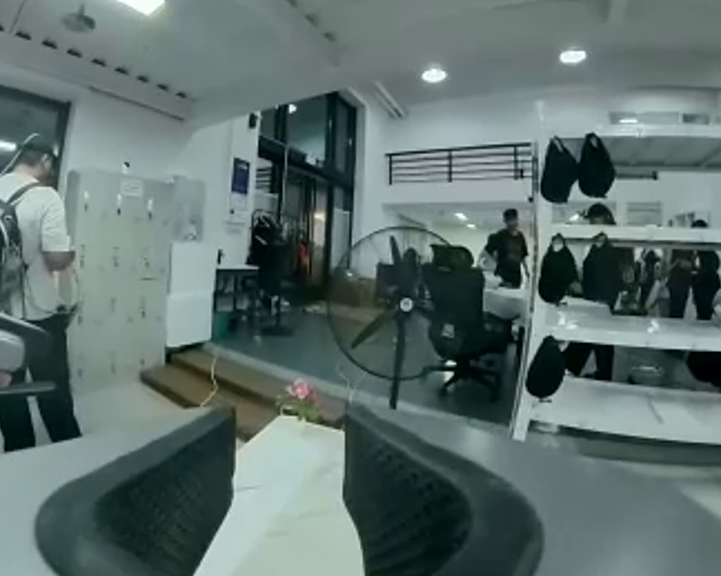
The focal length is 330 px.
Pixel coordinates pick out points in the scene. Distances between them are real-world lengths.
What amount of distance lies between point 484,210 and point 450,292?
4.491 m

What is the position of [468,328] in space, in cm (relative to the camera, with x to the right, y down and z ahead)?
(74.9, 28.3, 235.9)

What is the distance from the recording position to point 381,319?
1.739 metres

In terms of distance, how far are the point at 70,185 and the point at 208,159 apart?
5.109ft

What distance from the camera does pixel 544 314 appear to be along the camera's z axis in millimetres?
1397

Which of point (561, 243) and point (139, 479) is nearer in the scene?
point (139, 479)

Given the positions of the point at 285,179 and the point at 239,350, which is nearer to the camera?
the point at 239,350

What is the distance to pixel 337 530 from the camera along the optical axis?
596 millimetres

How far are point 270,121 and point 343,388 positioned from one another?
3692 mm

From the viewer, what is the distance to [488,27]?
72.71 inches

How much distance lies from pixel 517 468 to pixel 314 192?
5.376 m

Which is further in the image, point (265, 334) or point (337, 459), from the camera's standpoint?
point (265, 334)

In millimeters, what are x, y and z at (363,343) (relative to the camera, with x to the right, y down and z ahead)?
(20, 287, 1749)

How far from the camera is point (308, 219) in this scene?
16.674 ft

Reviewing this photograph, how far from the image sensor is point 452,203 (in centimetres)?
634.3

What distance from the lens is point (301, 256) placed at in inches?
196.39

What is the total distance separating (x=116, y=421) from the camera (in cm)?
184.3

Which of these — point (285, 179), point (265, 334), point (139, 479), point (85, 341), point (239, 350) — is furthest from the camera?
point (285, 179)

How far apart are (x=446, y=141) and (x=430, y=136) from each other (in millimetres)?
307

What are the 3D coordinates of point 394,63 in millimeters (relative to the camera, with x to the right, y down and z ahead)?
(303, -1601, 2130)

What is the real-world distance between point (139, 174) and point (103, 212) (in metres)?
0.672

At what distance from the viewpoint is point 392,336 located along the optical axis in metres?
1.851

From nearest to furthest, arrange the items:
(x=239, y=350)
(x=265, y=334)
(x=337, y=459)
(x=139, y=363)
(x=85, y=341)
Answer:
(x=337, y=459)
(x=85, y=341)
(x=139, y=363)
(x=239, y=350)
(x=265, y=334)
